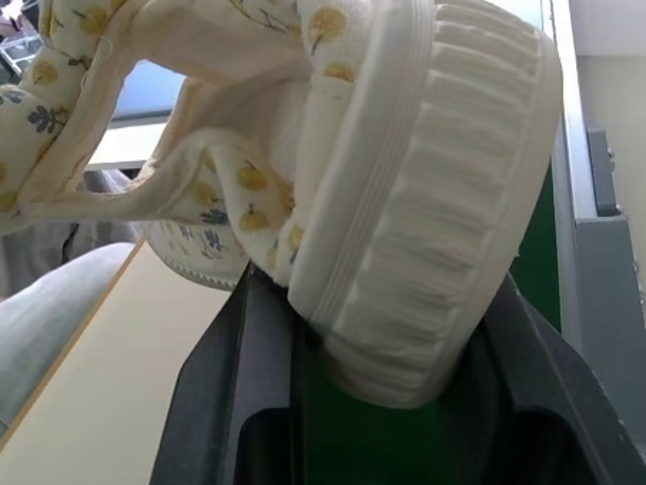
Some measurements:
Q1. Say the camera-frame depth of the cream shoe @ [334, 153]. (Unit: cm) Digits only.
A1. 6.3

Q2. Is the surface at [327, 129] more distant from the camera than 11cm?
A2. No

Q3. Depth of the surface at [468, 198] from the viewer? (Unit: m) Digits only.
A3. 0.062

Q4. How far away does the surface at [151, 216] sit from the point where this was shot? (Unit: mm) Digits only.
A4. 98

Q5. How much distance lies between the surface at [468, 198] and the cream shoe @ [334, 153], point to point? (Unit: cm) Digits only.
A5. 1.6

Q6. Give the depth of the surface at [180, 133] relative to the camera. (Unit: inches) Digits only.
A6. 4.1

